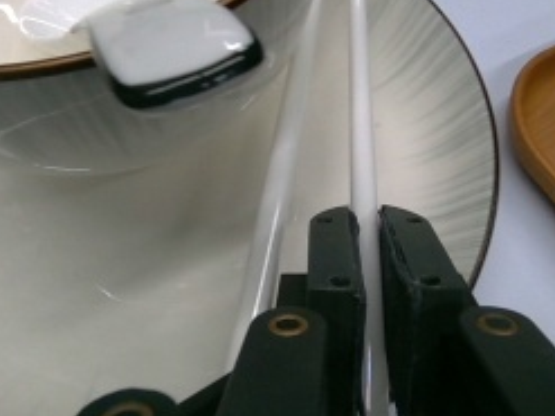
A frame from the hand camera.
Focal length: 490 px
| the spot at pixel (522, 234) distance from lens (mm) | 140 |
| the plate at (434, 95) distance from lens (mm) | 139 |
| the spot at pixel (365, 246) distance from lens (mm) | 98 |
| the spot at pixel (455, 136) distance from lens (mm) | 130 |
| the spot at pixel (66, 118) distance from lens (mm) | 86 |
